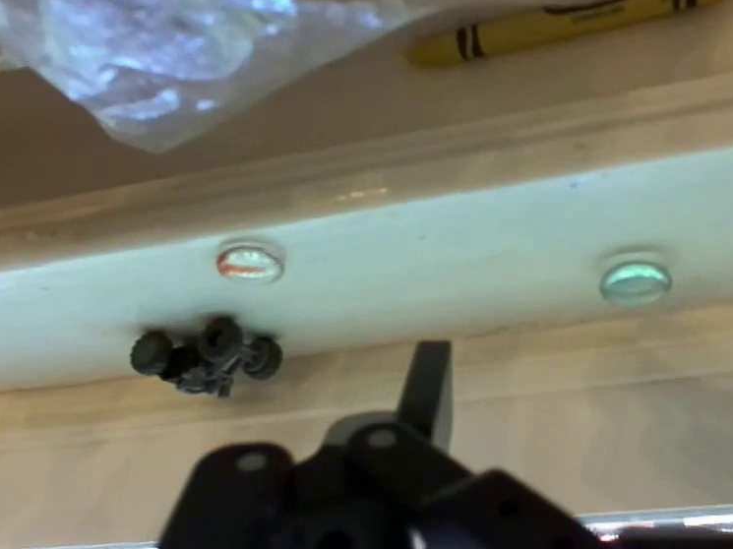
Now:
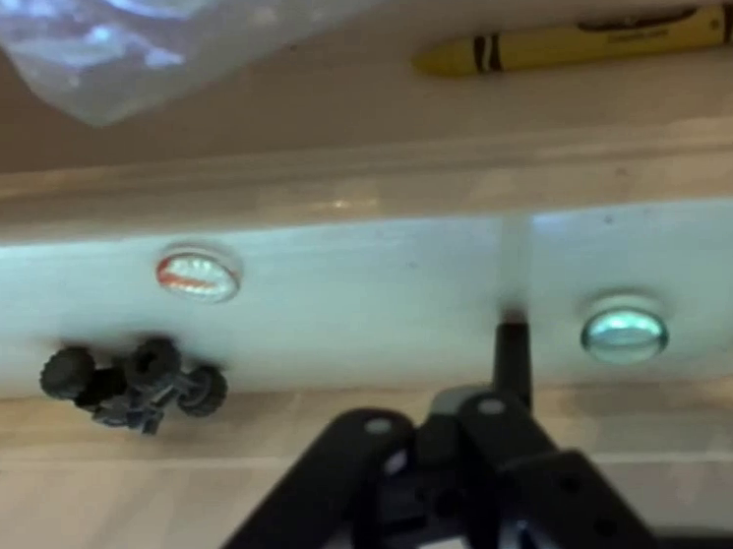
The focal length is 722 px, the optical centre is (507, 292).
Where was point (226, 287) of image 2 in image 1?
[273, 271]
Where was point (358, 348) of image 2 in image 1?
[388, 309]
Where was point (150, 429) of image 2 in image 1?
[223, 393]
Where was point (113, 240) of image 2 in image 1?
[180, 242]
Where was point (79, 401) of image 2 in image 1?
[163, 376]
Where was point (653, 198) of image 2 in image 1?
[608, 164]
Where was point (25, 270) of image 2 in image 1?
[111, 273]
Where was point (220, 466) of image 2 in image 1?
[285, 420]
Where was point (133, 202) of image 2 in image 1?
[191, 209]
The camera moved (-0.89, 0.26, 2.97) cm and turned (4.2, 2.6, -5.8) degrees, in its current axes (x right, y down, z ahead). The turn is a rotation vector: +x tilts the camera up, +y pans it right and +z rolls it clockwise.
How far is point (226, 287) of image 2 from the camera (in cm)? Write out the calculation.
Match in image 1: (273, 271)
Lens distortion: small
Without the rotation = (273, 271) rotated by (-4.2, -2.6, 5.8) degrees = (237, 298)
Disparity in x = 237 - 226 = 11 px
Pixels from centre = 237 - 507 = -270 px
Depth = (focal length · move right - pixels from centre · move ahead) / disparity = (722 · (-0.89) - (-270) · 2.97) / 11 = (-642.58 - (-801.9)) / 11 = 159.32 / 11 = 14.5 cm
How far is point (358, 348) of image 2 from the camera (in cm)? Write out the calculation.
Match in image 1: (388, 309)
Lens distortion: small
Without the rotation = (388, 309) rotated by (-4.2, -2.6, 5.8) degrees = (350, 348)
Disparity in x = 350 - 358 = -8 px, too small to triangulate
Depth by eye ≈ 17.8 cm
